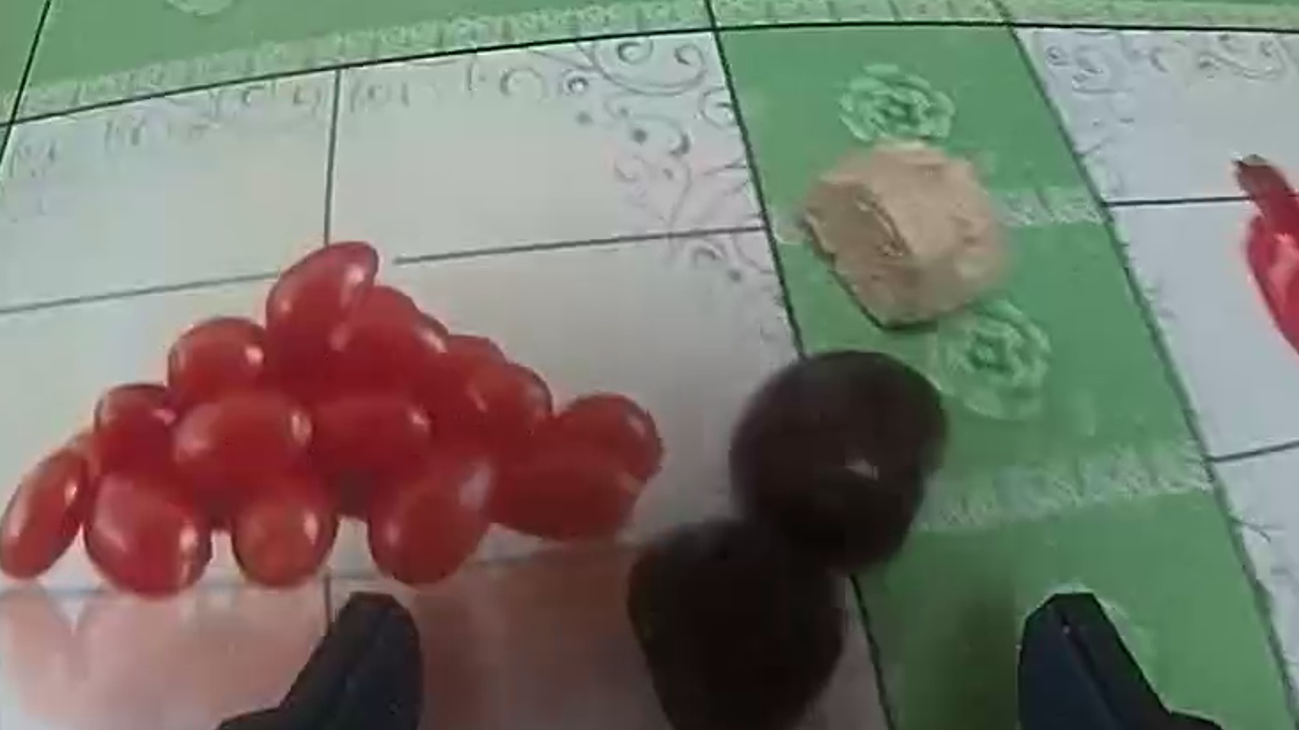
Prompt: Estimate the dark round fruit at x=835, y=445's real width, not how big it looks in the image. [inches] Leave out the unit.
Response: 0.9

